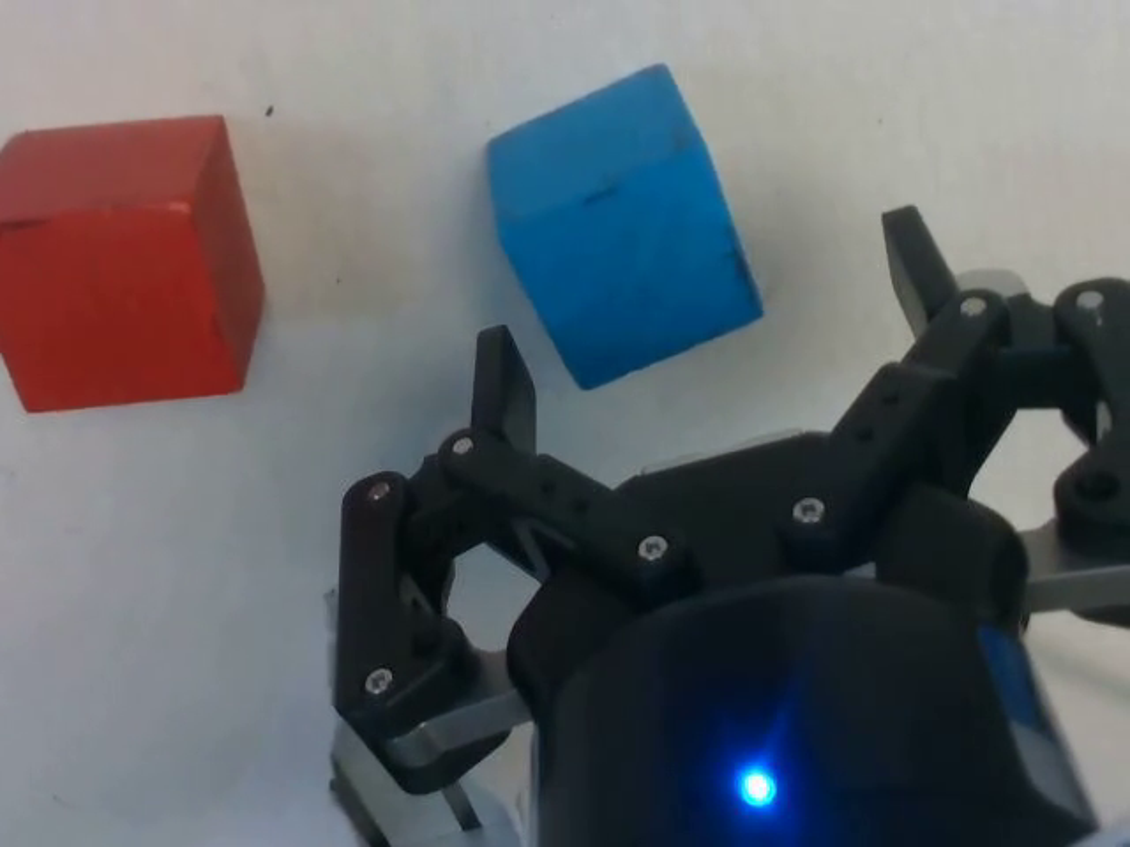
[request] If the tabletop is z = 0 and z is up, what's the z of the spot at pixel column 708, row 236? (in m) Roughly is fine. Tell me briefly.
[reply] Its height is 0.05 m.
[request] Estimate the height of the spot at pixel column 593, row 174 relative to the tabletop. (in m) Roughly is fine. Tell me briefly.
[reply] It's 0.04 m up.
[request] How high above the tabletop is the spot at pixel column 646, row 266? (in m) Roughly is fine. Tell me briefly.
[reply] Its height is 0.05 m.
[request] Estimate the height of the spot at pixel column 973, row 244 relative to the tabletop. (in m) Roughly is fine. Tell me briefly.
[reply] It's 0.00 m up.
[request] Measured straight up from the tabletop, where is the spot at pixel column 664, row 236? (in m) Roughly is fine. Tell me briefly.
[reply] Its height is 0.05 m.
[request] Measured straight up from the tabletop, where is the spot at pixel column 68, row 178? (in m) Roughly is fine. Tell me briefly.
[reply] It's 0.03 m up.
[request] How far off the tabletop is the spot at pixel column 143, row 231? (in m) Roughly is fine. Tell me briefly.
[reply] Its height is 0.05 m.
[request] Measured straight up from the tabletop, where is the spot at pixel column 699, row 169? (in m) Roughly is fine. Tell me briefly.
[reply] Its height is 0.05 m.
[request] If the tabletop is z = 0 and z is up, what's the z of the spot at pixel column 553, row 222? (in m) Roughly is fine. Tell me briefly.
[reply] It's 0.05 m up.
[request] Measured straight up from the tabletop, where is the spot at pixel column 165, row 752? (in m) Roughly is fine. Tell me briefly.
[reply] It's 0.00 m up.
